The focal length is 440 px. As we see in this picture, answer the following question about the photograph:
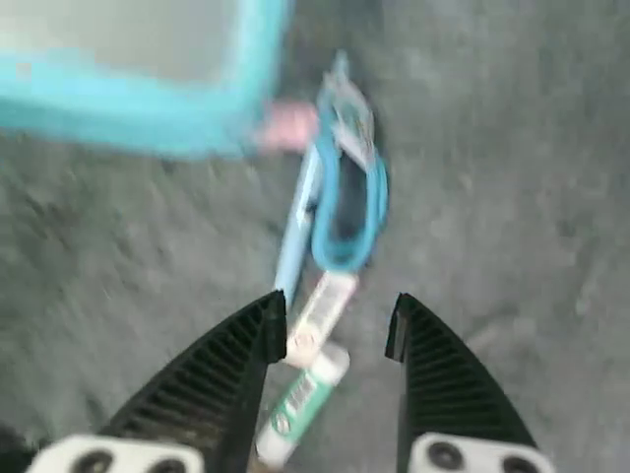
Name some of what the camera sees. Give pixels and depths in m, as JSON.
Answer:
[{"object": "white tube", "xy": [320, 310], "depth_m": 0.222}, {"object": "green-labelled tube", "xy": [299, 404], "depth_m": 0.240}, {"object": "light blue pen", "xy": [295, 237], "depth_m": 0.222}]

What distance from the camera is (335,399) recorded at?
258 mm

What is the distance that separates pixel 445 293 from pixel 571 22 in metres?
0.136

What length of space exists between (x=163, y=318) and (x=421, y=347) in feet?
0.564

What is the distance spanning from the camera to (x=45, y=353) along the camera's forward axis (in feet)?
0.809

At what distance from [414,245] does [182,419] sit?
16.1 cm

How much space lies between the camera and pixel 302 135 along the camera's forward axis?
0.668 feet

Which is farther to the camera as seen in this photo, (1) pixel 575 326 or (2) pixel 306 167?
(1) pixel 575 326

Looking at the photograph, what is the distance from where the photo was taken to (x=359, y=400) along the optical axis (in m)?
0.258

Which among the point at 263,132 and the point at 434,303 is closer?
the point at 263,132

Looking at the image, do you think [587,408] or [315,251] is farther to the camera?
[587,408]

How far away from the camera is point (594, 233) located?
22.2cm

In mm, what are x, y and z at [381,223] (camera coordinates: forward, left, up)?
(219, -28, 7)

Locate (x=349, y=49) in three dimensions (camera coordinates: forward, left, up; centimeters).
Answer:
(19.3, -1.1, 8.1)

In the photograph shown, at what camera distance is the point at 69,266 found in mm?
228

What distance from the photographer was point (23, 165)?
0.209 meters

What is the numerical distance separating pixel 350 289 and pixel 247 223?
0.061 meters

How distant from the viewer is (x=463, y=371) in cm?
9.9
